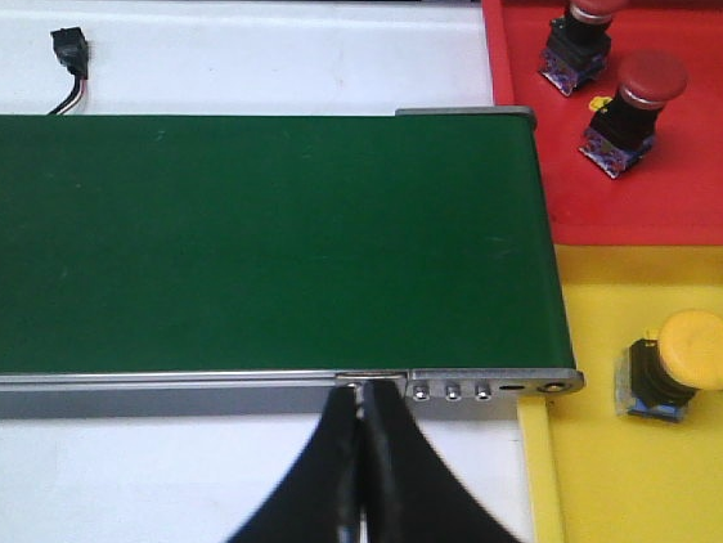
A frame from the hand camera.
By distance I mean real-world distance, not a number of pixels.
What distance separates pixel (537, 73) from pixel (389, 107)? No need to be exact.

11 cm

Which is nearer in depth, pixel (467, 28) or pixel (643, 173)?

Pixel (643, 173)

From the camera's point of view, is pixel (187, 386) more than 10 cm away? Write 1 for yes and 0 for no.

1

